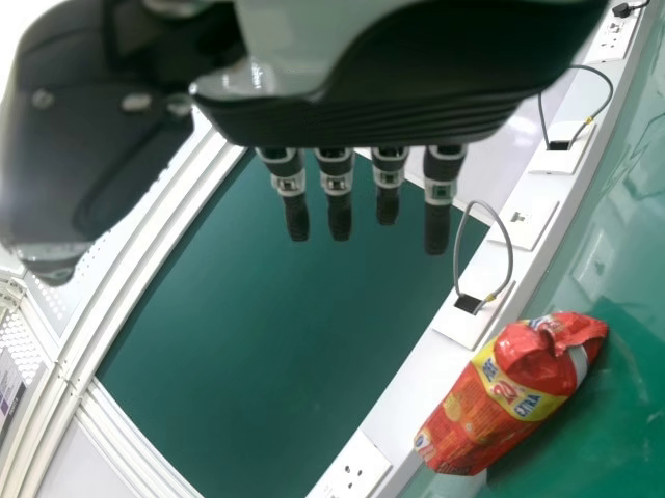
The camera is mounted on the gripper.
Taking depth into account, the spot at pixel (223, 194) and the spot at pixel (218, 376) are 327 mm apart.
The spot at pixel (327, 340) lies at roughly 585 mm from the camera.
Seen from the camera, the spot at pixel (257, 322) lies at a depth of 617 mm.
Looking through the camera, the spot at pixel (105, 412) is about 638 mm away.
The range from the camera to the spot at pixel (563, 223) is 481 mm.
The spot at pixel (223, 194) is at a depth of 702 mm.
The camera is separated from the spot at pixel (247, 442) by 566 mm.
